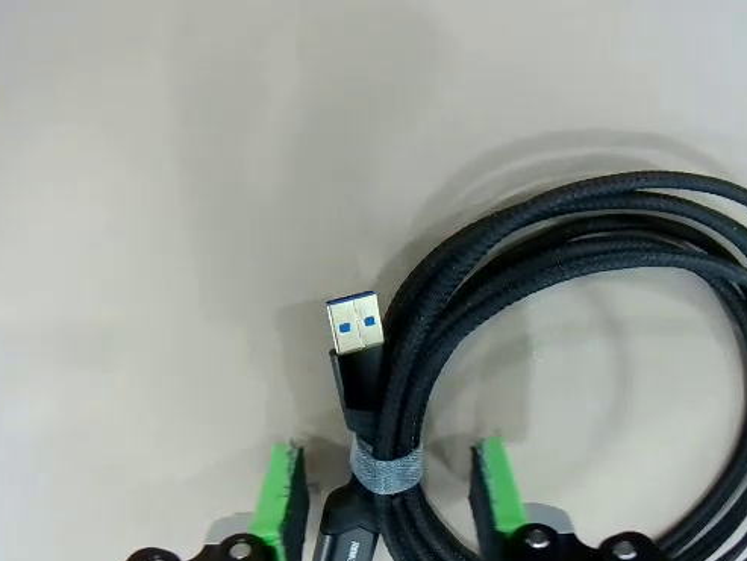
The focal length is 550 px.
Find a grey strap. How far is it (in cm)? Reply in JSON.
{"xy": [387, 473], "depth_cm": 13.4}
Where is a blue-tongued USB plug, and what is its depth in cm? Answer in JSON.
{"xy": [347, 326], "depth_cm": 12.5}
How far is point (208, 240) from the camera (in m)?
0.13
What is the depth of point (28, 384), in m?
0.14
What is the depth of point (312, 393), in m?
0.15
